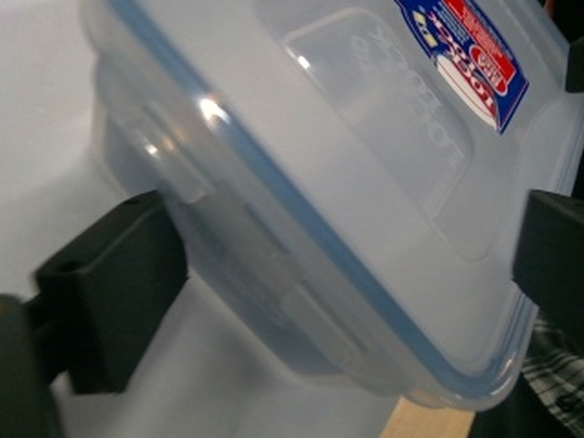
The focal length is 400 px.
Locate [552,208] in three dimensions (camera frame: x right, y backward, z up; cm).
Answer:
(5.7, -8.3, 0.2)

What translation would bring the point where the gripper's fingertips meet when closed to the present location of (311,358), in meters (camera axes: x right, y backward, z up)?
(-0.012, -0.015, -0.042)

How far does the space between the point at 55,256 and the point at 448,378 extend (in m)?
0.079

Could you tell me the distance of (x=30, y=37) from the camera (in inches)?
5.28

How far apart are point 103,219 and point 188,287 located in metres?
0.054

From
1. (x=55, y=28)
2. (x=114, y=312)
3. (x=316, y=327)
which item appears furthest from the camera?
(x=55, y=28)

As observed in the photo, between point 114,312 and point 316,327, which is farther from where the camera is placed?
point 316,327

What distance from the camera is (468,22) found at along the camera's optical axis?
0.138 metres

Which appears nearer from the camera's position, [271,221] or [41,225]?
[271,221]

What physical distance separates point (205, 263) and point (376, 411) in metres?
0.090

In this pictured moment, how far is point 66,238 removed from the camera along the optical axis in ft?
0.385

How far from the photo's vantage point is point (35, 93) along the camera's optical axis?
0.421 ft

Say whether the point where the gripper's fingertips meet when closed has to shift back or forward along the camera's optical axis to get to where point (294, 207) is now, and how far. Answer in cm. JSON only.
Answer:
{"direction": "back", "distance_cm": 3.1}

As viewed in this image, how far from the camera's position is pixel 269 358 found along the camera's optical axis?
0.132 meters

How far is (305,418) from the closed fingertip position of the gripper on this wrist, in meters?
0.068

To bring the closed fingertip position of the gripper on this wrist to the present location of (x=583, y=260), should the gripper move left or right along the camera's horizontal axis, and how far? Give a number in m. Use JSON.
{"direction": "right", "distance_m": 0.041}

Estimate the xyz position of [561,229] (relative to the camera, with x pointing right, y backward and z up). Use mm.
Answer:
(58, -81, -2)

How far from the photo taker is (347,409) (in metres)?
0.138

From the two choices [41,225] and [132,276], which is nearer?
[132,276]

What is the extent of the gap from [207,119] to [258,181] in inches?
0.60

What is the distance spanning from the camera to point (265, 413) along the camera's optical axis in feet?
0.409

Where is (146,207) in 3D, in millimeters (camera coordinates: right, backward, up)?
(-30, -84, 2)

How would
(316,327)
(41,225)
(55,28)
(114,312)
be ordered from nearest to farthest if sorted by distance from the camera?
1. (114,312)
2. (316,327)
3. (41,225)
4. (55,28)

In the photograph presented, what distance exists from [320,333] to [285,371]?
0.046 meters

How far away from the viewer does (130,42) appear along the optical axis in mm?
78

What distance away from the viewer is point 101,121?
13.3 cm

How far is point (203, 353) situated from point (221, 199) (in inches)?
2.59
